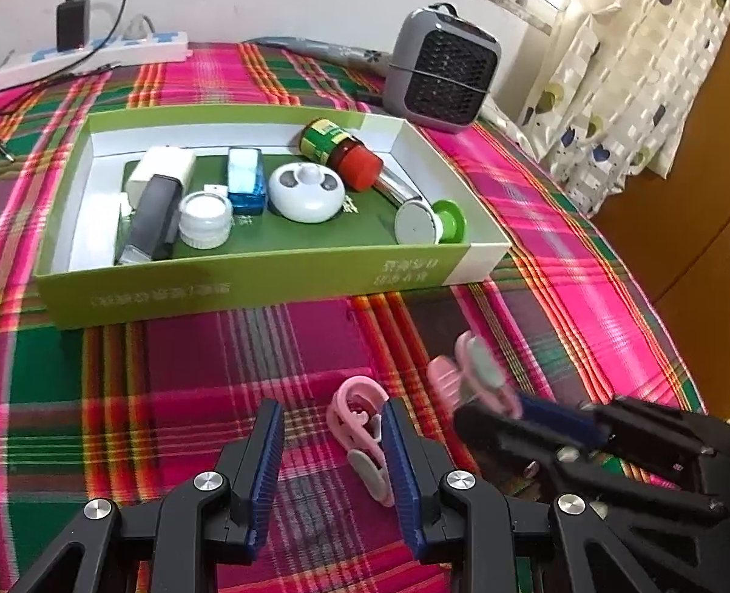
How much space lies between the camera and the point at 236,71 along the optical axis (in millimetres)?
357

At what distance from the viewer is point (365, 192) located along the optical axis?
0.829 feet

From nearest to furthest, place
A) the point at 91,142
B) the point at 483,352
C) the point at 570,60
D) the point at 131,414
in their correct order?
the point at 131,414, the point at 483,352, the point at 91,142, the point at 570,60

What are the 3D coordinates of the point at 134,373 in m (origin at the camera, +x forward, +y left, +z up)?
(0.127, 0.092, -0.030)

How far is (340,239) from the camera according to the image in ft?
0.70

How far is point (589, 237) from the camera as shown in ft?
1.20

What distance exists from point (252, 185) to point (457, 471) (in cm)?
17.6

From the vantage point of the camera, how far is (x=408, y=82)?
33.2 centimetres

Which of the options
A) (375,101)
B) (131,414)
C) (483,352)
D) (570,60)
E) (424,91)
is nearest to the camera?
(131,414)

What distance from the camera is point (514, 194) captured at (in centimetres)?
35.1

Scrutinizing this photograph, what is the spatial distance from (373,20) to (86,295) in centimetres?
60.3

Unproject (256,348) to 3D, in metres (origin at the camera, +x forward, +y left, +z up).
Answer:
(0.155, 0.046, -0.022)

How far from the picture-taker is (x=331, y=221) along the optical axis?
220mm

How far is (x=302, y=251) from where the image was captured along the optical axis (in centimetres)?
14.7

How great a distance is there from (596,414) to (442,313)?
0.10 m

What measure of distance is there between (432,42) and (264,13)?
0.998 feet

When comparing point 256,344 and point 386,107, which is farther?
point 386,107

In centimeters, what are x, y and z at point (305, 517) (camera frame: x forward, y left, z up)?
(11.7, 2.0, -8.0)

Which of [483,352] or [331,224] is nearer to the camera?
[483,352]

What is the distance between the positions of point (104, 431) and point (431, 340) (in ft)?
0.52

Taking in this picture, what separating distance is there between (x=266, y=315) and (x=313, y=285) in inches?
1.00

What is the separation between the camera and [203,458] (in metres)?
0.12

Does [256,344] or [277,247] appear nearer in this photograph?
[256,344]
